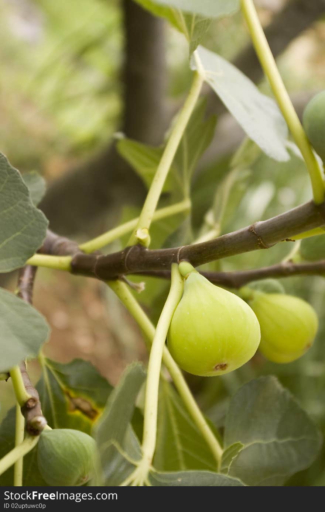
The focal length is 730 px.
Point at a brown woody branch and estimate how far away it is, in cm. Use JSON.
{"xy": [33, 400], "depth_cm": 30.4}
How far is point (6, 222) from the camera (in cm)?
31.1
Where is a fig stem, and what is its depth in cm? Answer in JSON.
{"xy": [157, 364], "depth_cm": 28.9}
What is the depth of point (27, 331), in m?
0.285
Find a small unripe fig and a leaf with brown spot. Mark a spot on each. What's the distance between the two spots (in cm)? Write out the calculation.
Small unripe fig: pixel (211, 329), depth ≈ 28.0 cm
Leaf with brown spot: pixel (72, 394), depth ≈ 39.2 cm
Gap across the image ≈ 8.1 cm
Depth gap = 39.2 − 28.0 = 11.2 cm
Total distance = √(gap across the image² + depth gap²) = √(8.1² + 11.2²) = 13.8 cm
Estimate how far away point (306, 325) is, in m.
0.381
